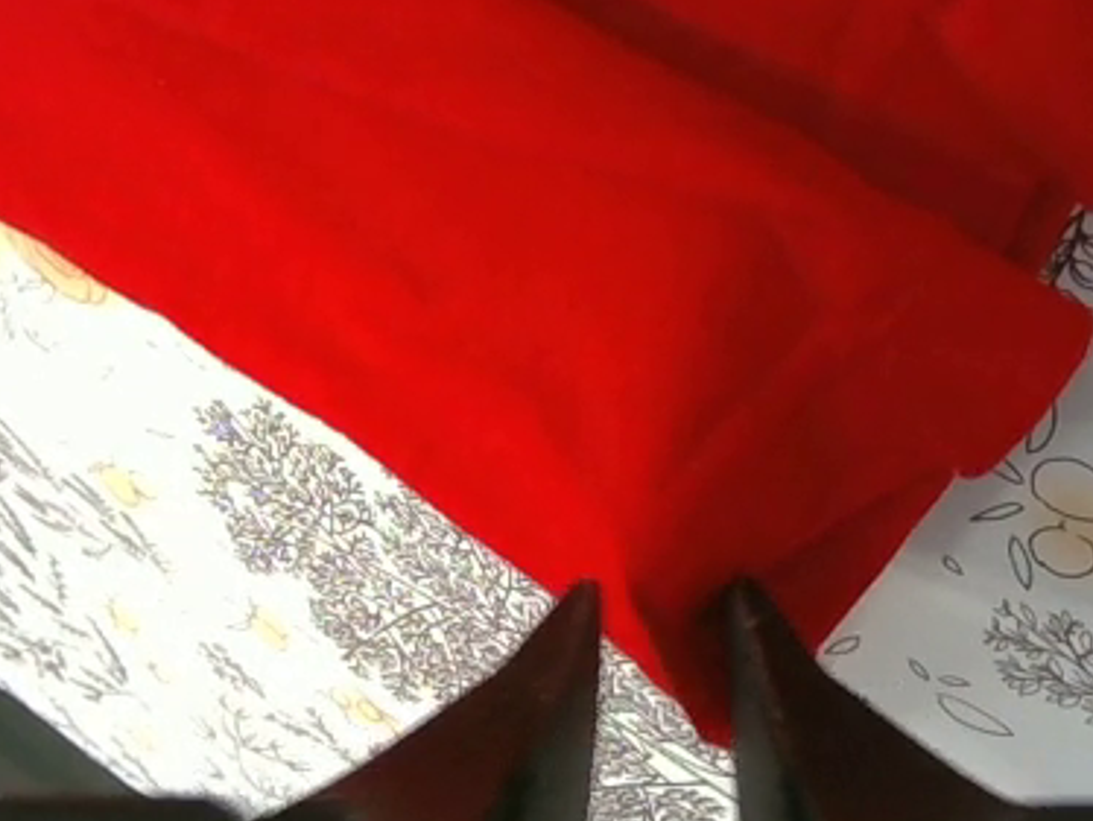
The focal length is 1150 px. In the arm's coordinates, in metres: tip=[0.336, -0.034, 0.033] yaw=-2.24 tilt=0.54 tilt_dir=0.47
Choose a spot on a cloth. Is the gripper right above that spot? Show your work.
Cloth: at (618, 124)
Where the gripper would land: (671, 593)
Gap right in the picture: about -0.014 m
Gap up in the picture: about 0.056 m
Picture right, in the arm's axes = (cos(yaw), sin(yaw)) = (cos(-2.24), sin(-2.24)) = (-0.620, -0.784)
Picture up, in the arm's axes = (-sin(yaw), cos(yaw)) = (0.784, -0.620)
Move = gap right * picture right + gap up * picture up = -0.014 * (-0.620, -0.784) + 0.056 * (0.784, -0.620) = (0.053, -0.024) m
Goal = tip + move = (0.336, -0.034) + (0.053, -0.024) = (0.389, -0.058) m
Distance to move = sqrt(0.053^2 + (-0.024)^2) = 0.058 m
Lined up (within 0.02 m)? 0.058 >= 0.02, so no
